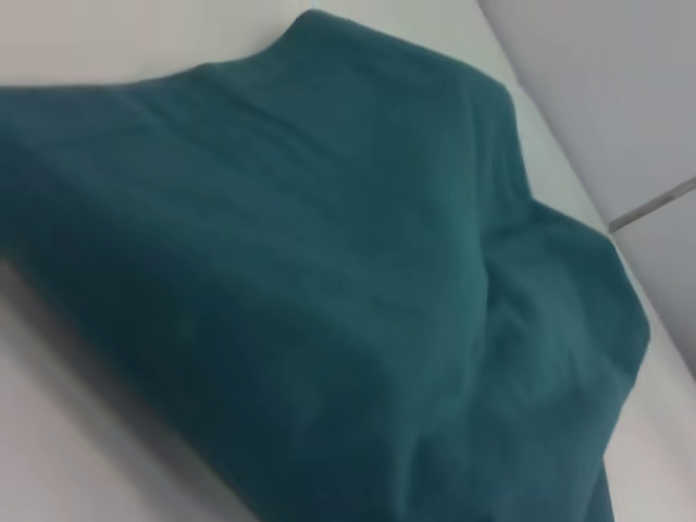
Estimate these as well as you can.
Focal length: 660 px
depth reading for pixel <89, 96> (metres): 0.205
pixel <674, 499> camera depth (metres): 0.444
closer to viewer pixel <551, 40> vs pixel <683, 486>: pixel <683, 486>
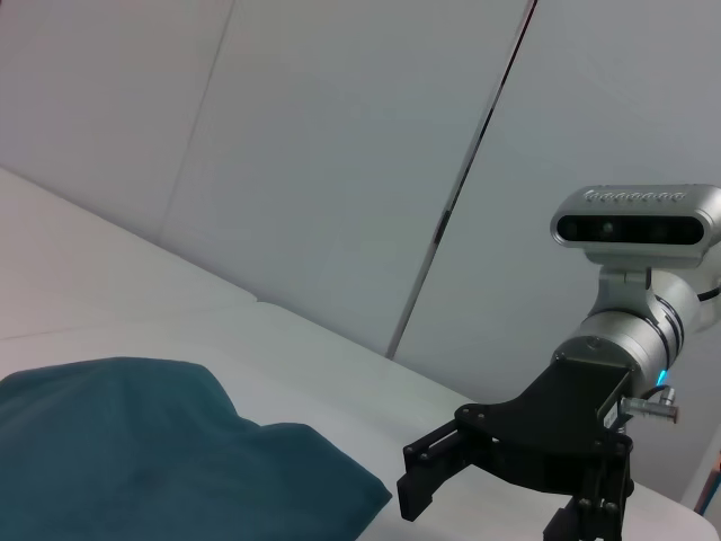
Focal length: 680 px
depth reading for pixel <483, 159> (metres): 0.808
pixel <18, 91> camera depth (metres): 1.064
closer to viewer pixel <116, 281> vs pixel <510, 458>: pixel <510, 458>
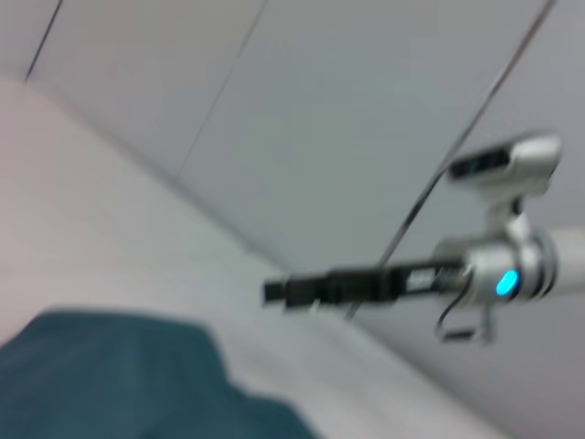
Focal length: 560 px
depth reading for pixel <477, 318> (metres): 0.767
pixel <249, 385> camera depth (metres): 0.524
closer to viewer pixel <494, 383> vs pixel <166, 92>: pixel <494, 383>
